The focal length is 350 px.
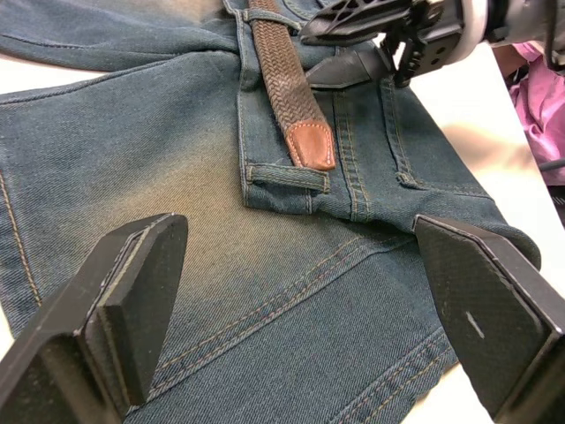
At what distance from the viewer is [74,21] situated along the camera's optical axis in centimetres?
24.4

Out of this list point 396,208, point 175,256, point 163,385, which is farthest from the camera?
point 396,208

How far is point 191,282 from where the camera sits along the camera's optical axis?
0.555 ft

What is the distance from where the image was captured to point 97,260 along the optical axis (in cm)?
6.7

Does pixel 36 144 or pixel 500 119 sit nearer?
pixel 36 144

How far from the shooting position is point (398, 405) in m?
0.168

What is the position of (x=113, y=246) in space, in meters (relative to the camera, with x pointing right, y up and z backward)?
(-0.035, -0.007, -0.071)

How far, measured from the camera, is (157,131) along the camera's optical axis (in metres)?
0.204

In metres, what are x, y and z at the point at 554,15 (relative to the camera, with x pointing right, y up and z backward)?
(0.173, 0.123, -0.217)

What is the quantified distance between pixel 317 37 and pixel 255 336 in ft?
0.595

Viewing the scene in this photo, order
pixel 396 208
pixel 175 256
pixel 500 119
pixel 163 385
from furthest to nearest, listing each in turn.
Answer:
pixel 500 119
pixel 396 208
pixel 163 385
pixel 175 256

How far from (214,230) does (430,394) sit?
0.468 feet

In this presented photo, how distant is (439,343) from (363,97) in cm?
18.4

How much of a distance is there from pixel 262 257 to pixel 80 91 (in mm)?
145

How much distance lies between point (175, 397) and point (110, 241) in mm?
105

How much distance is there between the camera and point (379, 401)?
0.165 m

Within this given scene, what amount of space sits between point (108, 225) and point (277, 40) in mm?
180

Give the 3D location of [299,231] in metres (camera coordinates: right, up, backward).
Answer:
(0.010, -0.012, -0.202)

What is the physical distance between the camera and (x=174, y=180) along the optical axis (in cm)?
19.3

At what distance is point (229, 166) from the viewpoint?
20.8 centimetres

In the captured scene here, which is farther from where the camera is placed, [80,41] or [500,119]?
[500,119]

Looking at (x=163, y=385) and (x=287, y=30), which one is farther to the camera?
(x=287, y=30)

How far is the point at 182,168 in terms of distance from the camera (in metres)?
0.199
